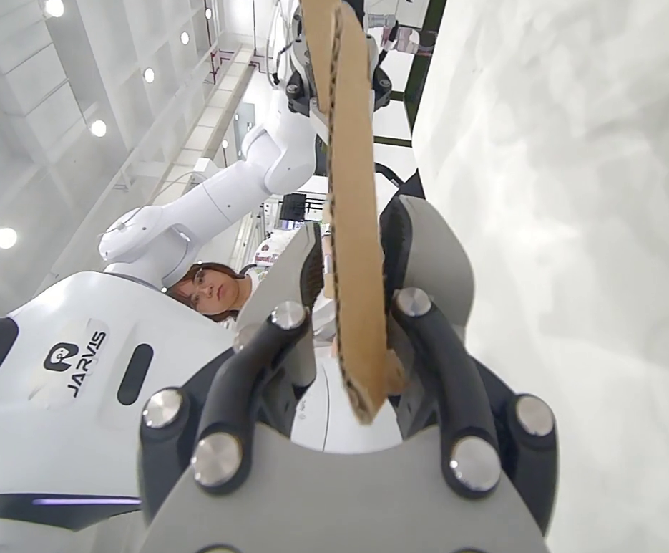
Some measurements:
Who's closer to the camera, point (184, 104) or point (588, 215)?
Point (588, 215) is closer.
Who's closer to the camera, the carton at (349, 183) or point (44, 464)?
The carton at (349, 183) is closer.
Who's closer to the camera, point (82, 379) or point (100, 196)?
Point (82, 379) is closer.
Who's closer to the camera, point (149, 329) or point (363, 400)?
Point (363, 400) is closer.
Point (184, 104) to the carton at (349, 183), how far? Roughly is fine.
~710 cm
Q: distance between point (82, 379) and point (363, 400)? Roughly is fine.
Approximately 41 cm.
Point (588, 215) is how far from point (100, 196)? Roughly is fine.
Looks like 580 cm.
